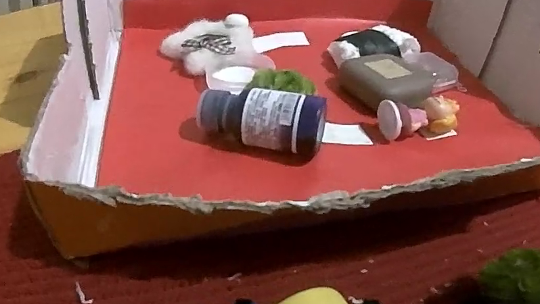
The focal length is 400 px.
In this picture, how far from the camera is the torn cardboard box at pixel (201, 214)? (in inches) I'd say 4 in.
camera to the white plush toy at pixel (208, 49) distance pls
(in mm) 226 mm or so.
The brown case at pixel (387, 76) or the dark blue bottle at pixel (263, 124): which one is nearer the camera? The dark blue bottle is closest.
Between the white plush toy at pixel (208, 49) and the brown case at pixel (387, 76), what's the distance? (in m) Straight line: 0.11 m.
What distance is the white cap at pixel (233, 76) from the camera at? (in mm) Roughly 216 mm from the viewpoint.
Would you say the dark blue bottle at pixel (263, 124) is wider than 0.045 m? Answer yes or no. No.
